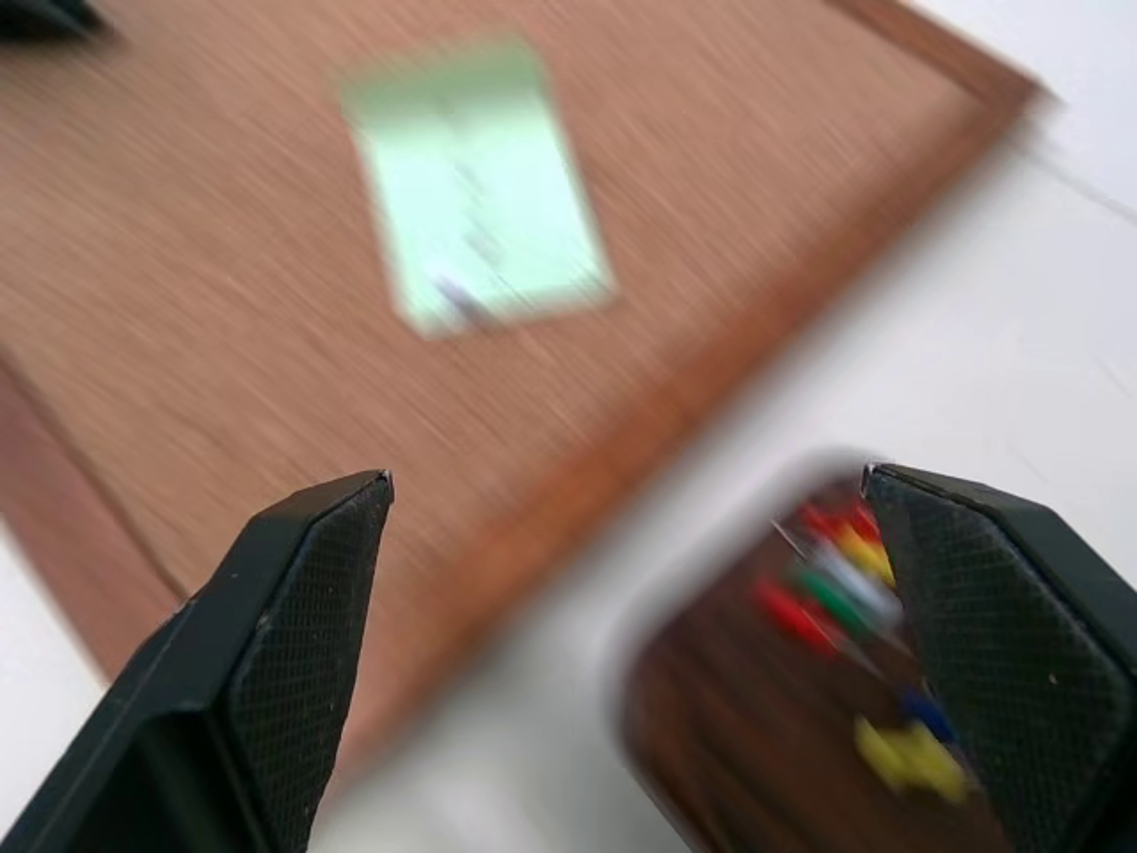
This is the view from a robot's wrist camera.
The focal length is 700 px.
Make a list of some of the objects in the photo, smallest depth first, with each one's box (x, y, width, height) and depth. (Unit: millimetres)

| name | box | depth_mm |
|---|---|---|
| black plastic object | [863, 466, 274, 387] | 68 |
| yellow push pin | [855, 718, 113, 85] | 133 |
| dark wooden tray | [624, 530, 385, 323] | 134 |
| red push pin | [753, 578, 132, 103] | 143 |
| red push pin | [799, 505, 41, 35] | 151 |
| framed cork board | [0, 0, 1034, 771] | 162 |
| green sticky note | [343, 41, 272, 295] | 181 |

